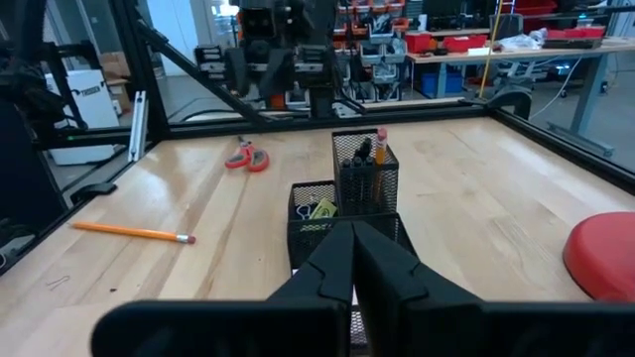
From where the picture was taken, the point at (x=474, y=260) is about 30.5 centimeters away.
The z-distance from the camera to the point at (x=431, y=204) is 39.5 centimeters.
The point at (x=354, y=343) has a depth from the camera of 21.4 centimeters.
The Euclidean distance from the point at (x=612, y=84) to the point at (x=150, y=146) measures 481.9 centimeters.
